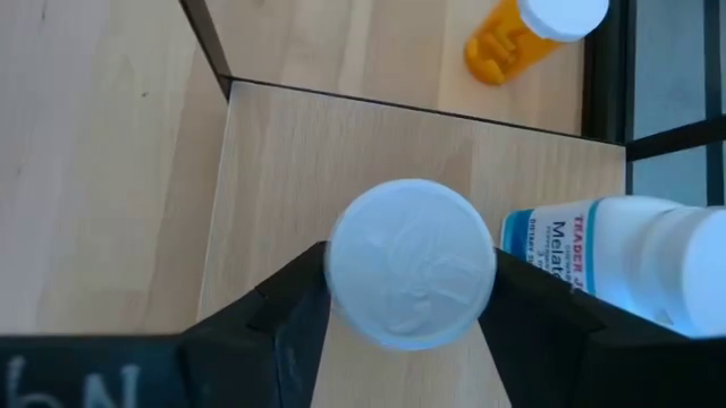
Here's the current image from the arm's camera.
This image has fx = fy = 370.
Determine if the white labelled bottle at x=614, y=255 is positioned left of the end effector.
Nope
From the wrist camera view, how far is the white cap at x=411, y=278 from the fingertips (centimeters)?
Looks like 2.4 centimeters.
